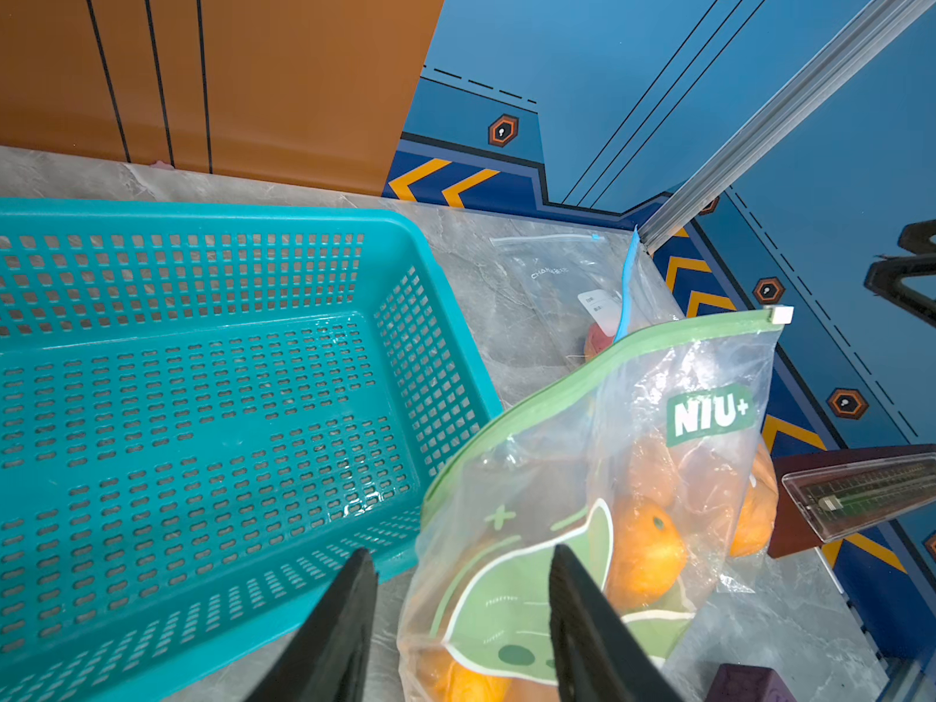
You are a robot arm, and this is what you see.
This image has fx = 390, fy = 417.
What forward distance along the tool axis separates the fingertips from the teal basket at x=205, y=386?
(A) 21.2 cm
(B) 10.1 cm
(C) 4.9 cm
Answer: A
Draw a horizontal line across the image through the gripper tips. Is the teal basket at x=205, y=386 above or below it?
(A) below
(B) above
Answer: B
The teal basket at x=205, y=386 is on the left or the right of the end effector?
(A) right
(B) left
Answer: B
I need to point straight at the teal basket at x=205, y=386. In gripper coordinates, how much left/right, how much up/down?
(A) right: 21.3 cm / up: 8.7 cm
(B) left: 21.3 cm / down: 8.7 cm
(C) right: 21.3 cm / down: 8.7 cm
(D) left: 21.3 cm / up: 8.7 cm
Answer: B
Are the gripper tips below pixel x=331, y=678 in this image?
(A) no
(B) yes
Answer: A
